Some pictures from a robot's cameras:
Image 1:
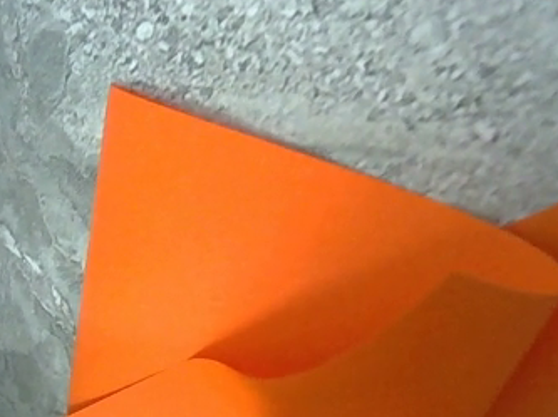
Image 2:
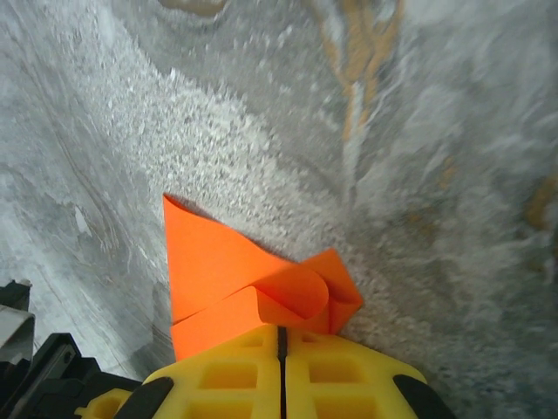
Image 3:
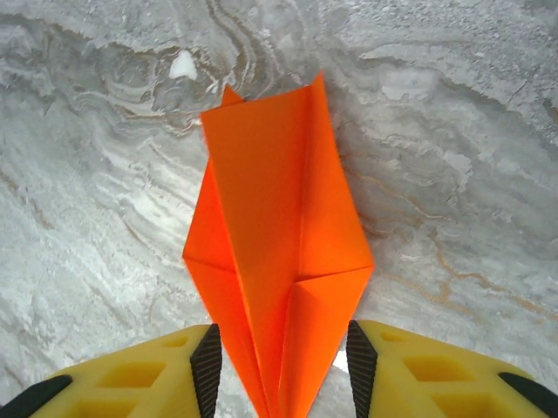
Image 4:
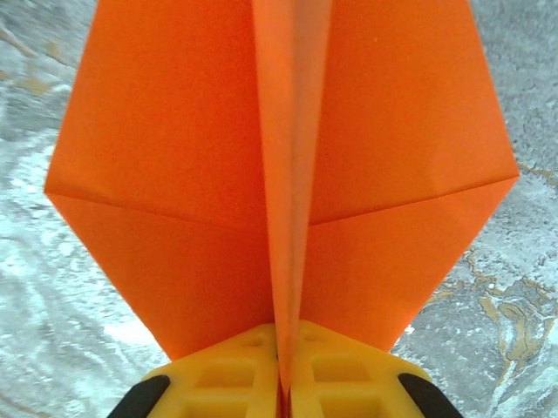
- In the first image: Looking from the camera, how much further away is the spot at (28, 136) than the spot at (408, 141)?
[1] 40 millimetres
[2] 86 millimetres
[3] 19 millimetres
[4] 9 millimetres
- [1] 40 millimetres
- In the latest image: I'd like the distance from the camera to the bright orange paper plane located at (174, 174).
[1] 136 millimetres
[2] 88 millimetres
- [2] 88 millimetres
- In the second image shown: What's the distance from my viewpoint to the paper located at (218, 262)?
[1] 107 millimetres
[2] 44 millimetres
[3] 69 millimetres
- [1] 107 millimetres
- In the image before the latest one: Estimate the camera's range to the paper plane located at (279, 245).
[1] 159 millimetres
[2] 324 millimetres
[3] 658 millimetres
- [1] 159 millimetres
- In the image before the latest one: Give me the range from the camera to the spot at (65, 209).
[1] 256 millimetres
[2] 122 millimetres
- [1] 256 millimetres
